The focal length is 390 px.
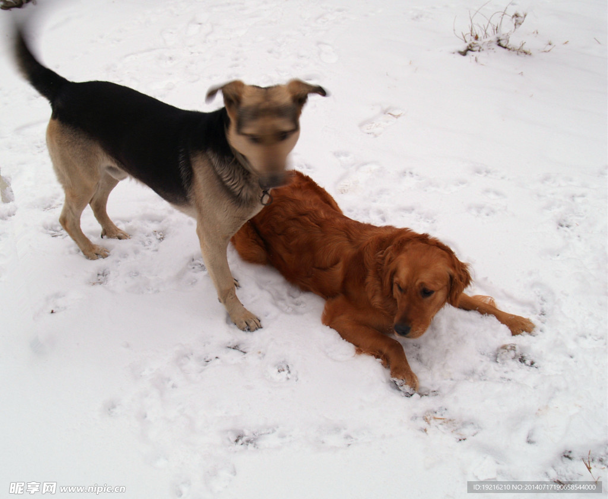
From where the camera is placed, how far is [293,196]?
344 cm

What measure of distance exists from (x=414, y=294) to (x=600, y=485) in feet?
4.71

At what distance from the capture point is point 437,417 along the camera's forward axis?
248 centimetres

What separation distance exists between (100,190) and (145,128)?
1.02 meters

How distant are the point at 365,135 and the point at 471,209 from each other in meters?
1.70

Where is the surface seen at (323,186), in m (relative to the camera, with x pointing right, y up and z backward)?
(0.21, 0.70, -4.35)

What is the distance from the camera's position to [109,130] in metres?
2.80

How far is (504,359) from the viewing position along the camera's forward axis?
9.19ft

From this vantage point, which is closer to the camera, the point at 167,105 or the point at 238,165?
the point at 238,165

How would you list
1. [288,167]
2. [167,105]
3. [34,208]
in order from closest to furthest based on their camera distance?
[288,167] → [167,105] → [34,208]

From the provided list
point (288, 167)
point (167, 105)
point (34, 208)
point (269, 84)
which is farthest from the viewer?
point (269, 84)

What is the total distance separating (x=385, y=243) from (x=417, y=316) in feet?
2.09

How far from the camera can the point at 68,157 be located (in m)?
2.96

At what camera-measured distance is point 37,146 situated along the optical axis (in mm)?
4488

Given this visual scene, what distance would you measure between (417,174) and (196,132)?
2726 mm

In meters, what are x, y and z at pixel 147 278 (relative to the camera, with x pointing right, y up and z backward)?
(-1.33, -0.25, -3.33)

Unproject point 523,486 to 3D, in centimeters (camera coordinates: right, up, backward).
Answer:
(121, -131, -216)

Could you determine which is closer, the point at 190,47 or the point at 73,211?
the point at 73,211

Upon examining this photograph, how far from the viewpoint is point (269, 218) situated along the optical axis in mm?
3406

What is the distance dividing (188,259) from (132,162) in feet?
3.33

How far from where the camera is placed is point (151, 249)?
3582mm

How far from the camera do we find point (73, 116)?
2861mm
